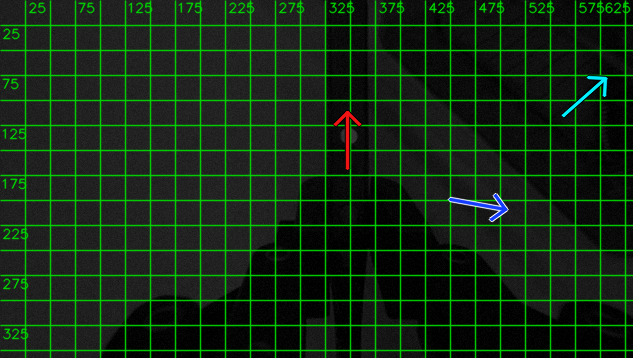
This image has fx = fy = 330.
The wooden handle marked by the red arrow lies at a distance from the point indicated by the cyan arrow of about 14.9 cm.
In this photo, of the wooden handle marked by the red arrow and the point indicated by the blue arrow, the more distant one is the point indicated by the blue arrow.
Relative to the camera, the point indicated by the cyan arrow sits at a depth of 15.6 cm.
